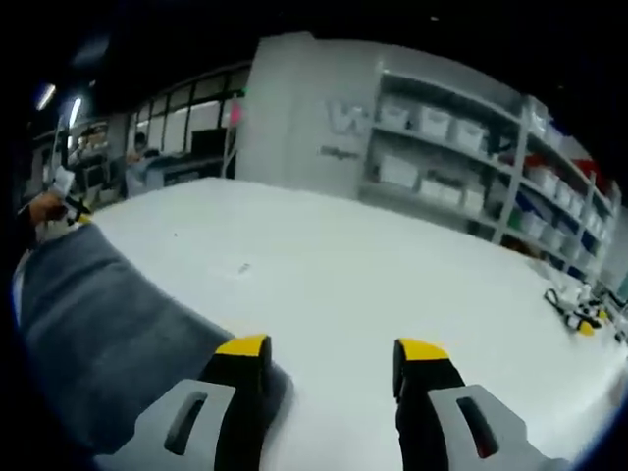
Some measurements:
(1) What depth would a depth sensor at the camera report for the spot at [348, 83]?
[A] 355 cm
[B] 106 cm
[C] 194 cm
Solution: [C] 194 cm
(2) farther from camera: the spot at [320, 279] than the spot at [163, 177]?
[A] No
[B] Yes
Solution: [A] No
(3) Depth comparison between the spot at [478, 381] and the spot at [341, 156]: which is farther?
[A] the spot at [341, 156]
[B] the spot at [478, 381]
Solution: [A] the spot at [341, 156]
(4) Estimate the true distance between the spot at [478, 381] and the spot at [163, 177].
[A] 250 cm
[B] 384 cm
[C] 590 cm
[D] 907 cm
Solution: [A] 250 cm
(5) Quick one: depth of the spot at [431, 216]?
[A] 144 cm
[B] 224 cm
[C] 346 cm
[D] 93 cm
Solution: [B] 224 cm
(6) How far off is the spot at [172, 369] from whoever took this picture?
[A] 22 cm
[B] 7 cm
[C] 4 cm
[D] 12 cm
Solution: [D] 12 cm
